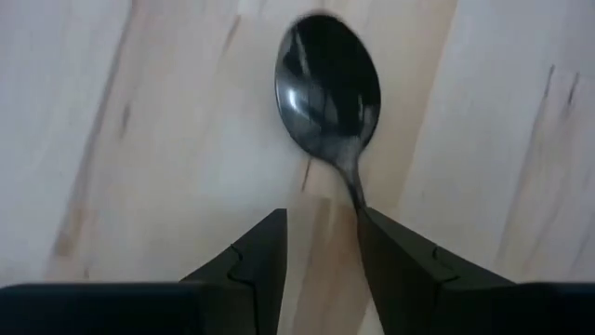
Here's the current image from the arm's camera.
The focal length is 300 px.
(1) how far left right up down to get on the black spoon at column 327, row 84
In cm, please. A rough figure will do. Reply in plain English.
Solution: 0 centimeters right and 5 centimeters up, then it's aligned.
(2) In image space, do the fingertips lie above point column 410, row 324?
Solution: Yes.
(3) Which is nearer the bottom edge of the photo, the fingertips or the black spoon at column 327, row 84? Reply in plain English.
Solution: The fingertips are nearer the bottom of the photo than the black spoon at column 327, row 84.
